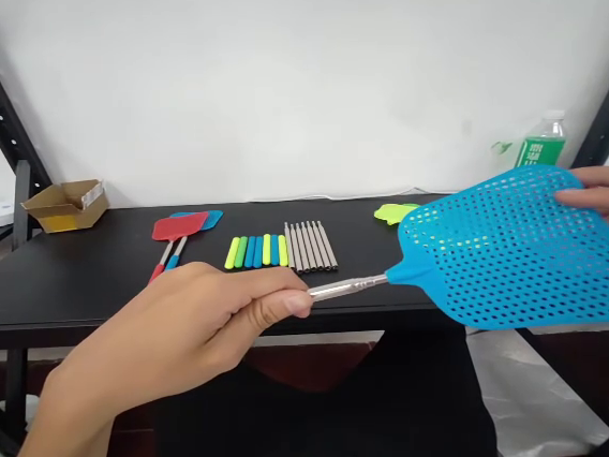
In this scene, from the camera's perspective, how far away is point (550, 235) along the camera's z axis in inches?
7.29

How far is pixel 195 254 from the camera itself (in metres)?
0.541

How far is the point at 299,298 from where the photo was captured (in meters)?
0.190

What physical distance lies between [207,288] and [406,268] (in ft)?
0.354

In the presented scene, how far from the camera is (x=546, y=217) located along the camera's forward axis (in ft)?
0.613

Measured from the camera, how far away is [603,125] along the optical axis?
2.302 feet

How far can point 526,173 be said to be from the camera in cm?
19.4

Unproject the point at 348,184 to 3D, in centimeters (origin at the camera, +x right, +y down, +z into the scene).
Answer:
(9.3, -12.6, 72.9)

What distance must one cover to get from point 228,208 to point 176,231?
5.45 inches

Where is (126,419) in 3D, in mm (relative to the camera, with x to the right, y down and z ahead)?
(-314, 440, 624)

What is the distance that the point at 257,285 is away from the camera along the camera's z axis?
0.188 m

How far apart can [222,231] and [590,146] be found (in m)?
0.786

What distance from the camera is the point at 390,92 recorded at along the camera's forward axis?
24.58 inches

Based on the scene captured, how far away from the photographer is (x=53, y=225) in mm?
613

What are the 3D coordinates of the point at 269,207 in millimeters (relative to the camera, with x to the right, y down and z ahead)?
(-77, -61, 717)

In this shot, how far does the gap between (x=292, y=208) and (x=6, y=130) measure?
589 mm

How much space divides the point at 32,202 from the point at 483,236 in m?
0.734
